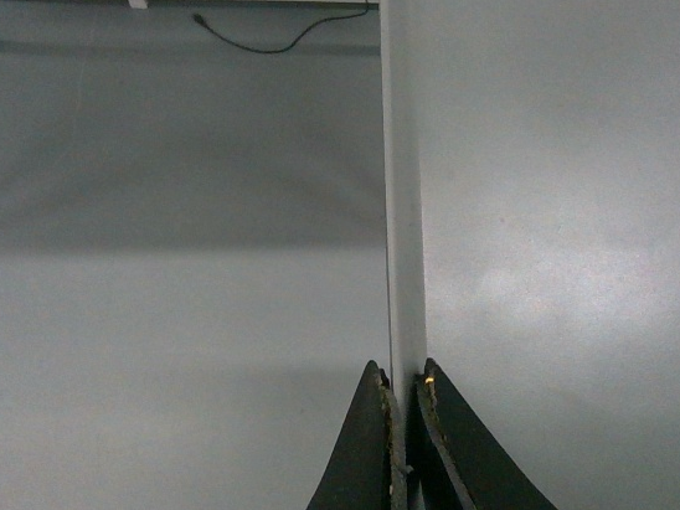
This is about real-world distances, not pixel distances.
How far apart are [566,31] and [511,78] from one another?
2.1 centimetres

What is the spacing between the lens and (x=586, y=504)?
10.3 cm

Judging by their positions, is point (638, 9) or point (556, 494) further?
point (638, 9)

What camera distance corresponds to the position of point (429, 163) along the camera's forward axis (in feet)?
0.395

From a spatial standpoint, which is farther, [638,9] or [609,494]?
[638,9]

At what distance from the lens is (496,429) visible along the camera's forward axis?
0.333 ft

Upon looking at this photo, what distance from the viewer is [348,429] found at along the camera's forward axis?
0.240ft

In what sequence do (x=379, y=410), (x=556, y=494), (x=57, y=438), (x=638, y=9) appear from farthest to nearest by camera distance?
(x=57, y=438), (x=638, y=9), (x=556, y=494), (x=379, y=410)

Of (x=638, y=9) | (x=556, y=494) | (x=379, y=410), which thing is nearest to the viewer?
(x=379, y=410)

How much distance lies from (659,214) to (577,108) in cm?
3.3

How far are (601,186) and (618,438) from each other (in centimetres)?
5.8

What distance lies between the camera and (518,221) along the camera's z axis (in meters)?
0.113

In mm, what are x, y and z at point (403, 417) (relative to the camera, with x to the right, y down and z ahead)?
(11, 28, 87)

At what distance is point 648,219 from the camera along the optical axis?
0.388 ft

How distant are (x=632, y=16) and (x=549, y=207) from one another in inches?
2.37

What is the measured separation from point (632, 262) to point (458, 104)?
0.055 meters

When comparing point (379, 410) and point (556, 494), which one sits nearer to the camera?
point (379, 410)

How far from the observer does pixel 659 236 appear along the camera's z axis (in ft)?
0.384

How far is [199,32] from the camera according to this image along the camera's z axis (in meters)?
1.338

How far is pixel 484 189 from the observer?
0.377 ft

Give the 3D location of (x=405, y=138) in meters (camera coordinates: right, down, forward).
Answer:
(0.013, -0.024, 0.103)

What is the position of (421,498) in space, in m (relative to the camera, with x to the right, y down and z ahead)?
(0.014, 0.041, 0.084)

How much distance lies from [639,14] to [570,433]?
109 mm
